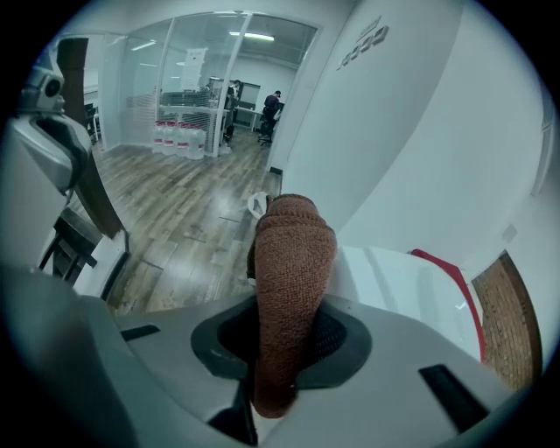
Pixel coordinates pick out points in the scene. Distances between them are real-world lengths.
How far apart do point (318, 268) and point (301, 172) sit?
2.941 ft

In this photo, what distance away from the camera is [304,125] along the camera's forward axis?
1194 millimetres

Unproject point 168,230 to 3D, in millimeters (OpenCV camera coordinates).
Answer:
(-920, 37, 871)

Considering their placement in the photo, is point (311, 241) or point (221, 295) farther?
point (221, 295)

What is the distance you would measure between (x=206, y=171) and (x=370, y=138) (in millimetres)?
1884

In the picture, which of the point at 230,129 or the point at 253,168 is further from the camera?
the point at 230,129

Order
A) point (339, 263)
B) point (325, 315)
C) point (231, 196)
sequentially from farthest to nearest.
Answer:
point (231, 196)
point (339, 263)
point (325, 315)

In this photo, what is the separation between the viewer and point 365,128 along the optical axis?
0.285m

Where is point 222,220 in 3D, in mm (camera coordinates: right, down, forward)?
(-541, -53, 1132)

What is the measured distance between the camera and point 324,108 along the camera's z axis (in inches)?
26.92

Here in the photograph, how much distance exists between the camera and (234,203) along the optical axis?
132.6 cm

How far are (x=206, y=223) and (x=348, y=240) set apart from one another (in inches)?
43.12

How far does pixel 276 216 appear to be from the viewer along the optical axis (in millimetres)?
90

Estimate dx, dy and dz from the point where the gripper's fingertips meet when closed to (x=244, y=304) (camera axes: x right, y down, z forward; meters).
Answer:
(-0.018, -0.001, -0.028)

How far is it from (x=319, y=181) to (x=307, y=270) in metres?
0.521

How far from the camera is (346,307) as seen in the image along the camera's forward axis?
0.069 m

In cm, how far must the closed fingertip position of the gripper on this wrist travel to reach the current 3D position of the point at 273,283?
3.7

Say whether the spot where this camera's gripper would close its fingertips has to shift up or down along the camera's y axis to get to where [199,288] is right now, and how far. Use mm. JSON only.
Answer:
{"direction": "down", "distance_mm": 341}

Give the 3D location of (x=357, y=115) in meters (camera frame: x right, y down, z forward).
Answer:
(0.247, -0.368, 0.327)

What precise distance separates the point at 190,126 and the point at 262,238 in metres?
2.448

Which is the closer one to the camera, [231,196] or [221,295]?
[221,295]

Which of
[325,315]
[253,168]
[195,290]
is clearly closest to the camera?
[325,315]

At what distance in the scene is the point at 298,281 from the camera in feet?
0.239

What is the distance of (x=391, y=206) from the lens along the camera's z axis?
10.38 inches

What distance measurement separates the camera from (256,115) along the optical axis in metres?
3.727

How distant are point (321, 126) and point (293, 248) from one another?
88.1 cm

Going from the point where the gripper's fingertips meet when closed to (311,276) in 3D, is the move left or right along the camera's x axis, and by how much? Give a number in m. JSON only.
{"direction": "right", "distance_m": 0.024}
